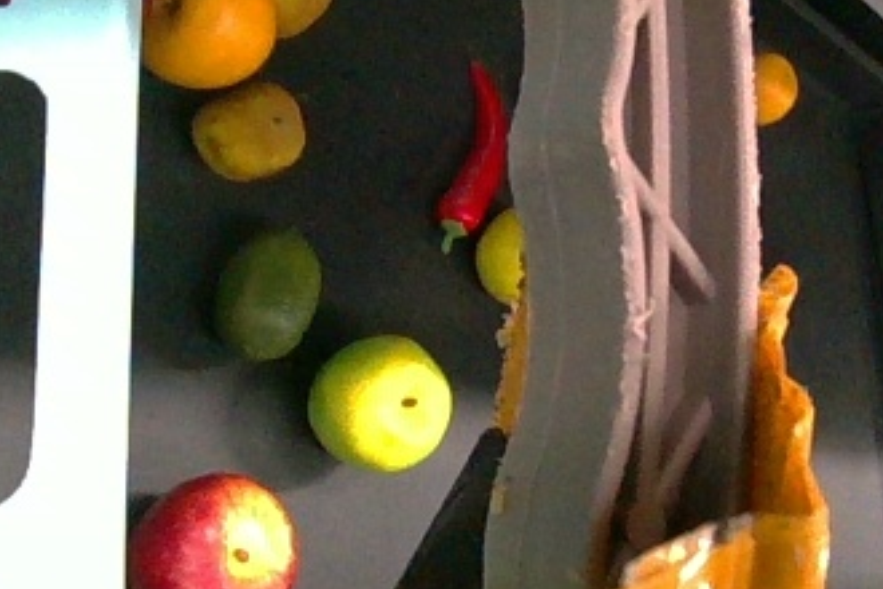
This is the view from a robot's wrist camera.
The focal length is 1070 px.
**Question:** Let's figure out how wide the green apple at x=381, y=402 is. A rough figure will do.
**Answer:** Probably around 0.08 metres.

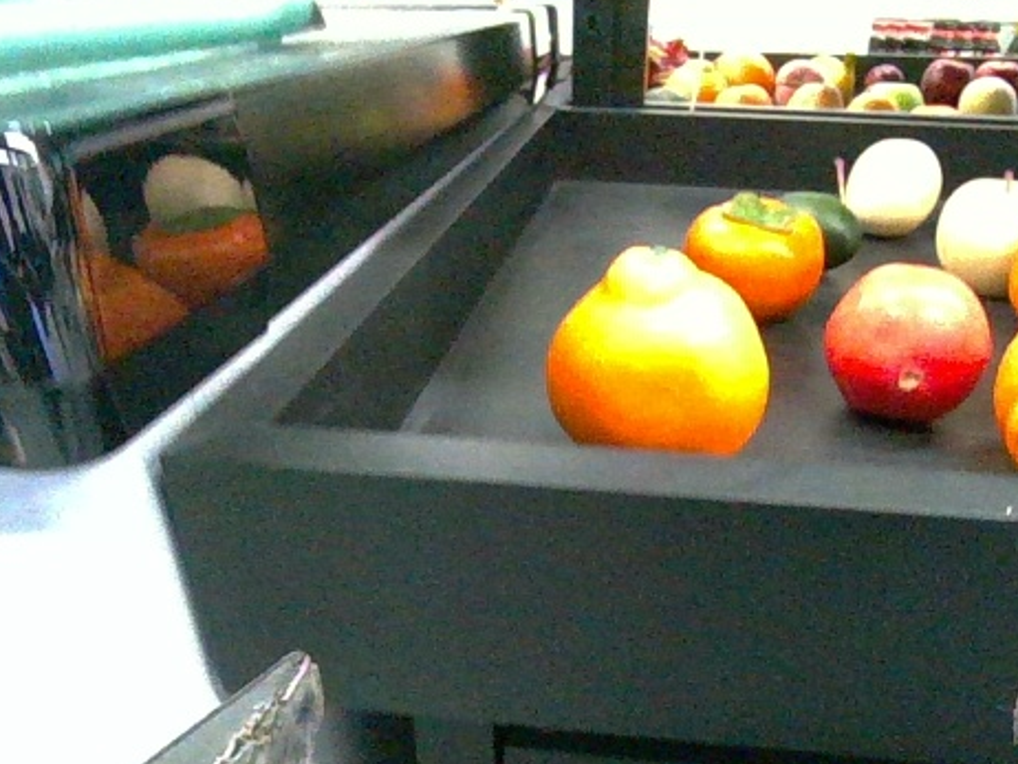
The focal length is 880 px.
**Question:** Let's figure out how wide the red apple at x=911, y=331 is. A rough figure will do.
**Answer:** Probably around 0.07 metres.

